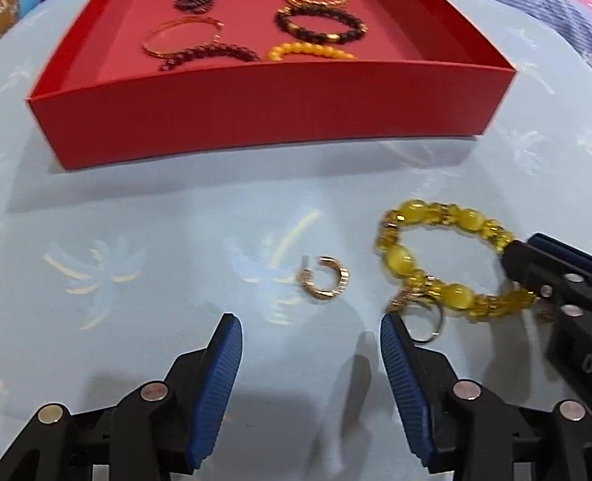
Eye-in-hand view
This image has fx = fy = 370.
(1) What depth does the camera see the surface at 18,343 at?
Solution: 12 centimeters
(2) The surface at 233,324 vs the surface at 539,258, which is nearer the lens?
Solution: the surface at 233,324
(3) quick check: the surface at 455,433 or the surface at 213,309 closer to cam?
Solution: the surface at 455,433
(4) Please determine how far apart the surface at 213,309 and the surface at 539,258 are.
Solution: 14 centimeters
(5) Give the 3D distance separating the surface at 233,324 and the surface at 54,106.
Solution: 12 centimeters
